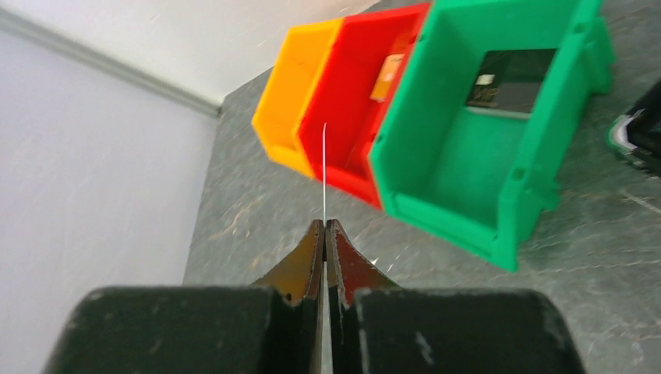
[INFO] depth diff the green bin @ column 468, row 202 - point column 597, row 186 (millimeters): 62
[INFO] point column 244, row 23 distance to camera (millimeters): 549
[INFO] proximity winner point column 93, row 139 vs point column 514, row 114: point column 514, row 114
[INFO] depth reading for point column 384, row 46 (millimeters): 369
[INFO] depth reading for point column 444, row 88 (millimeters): 296
